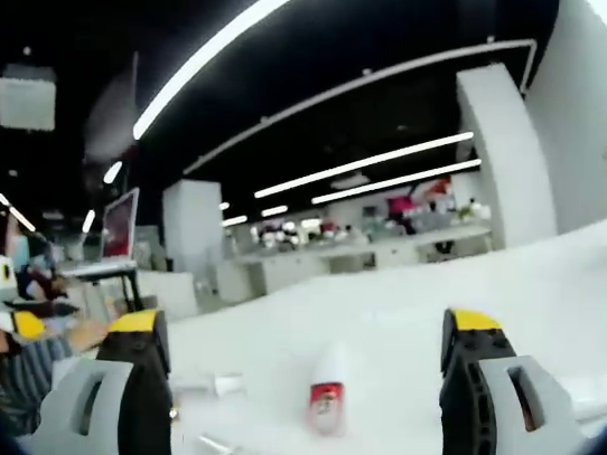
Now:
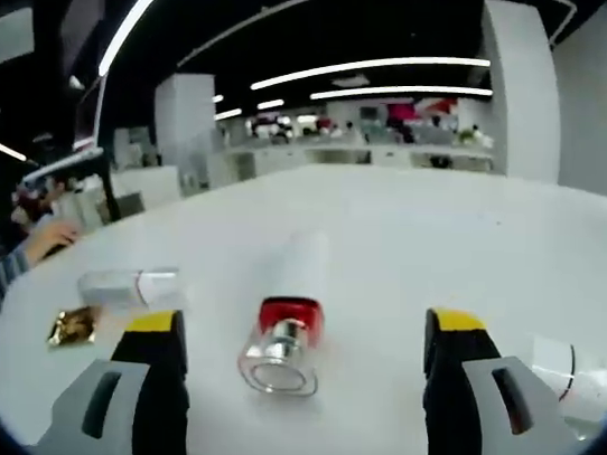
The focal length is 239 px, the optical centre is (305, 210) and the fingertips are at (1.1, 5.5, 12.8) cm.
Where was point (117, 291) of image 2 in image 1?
[196, 388]
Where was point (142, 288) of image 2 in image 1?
[218, 387]
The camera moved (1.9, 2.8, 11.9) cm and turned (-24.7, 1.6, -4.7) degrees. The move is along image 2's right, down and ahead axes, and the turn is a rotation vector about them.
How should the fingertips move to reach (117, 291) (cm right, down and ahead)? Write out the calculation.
In image 1: (196, 388)
Lens distortion: too large to triangulate
Depth by eye: about 15.7 cm
Right of the camera: about -17.2 cm
Down from the camera: about 7.4 cm
From the fingertips = (right, down, depth) - fingertips = (-17.2, 7.4, 15.7) - (1.1, 5.5, 12.8) = (-18.3, 1.9, 2.9) cm
If I closed now, would that point be between the fingertips? no
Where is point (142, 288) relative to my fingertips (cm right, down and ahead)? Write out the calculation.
In image 1: (218, 387)
Lens distortion: too large to triangulate
Depth by eye: about 16.8 cm
Right of the camera: about -14.6 cm
Down from the camera: about 7.1 cm
From the fingertips = (right, down, depth) - fingertips = (-14.6, 7.1, 16.8) - (1.1, 5.5, 12.8) = (-15.7, 1.6, 4.0) cm
If I closed now, would that point be between the fingertips? no
